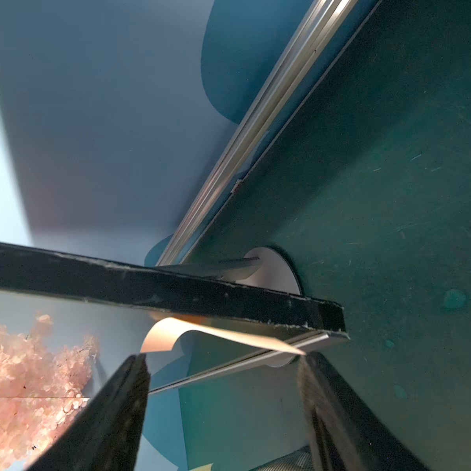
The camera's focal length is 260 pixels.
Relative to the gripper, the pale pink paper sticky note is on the left.
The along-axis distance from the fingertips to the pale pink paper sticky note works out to 26 mm.
